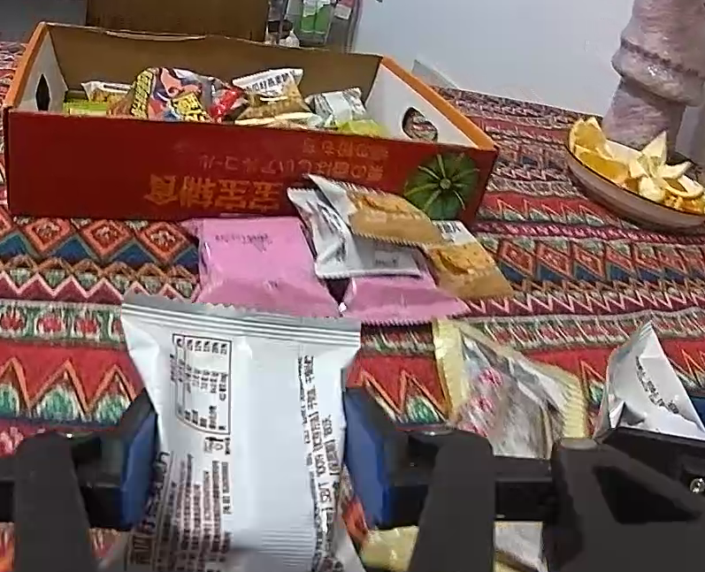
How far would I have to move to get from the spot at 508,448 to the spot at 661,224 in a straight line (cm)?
About 40.9 cm
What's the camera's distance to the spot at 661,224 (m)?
About 0.590 m
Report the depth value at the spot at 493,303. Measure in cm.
About 41.2 cm
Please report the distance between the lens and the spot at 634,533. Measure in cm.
About 7.2 cm
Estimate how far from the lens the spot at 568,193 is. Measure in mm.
About 609 mm
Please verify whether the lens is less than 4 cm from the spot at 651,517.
Nope
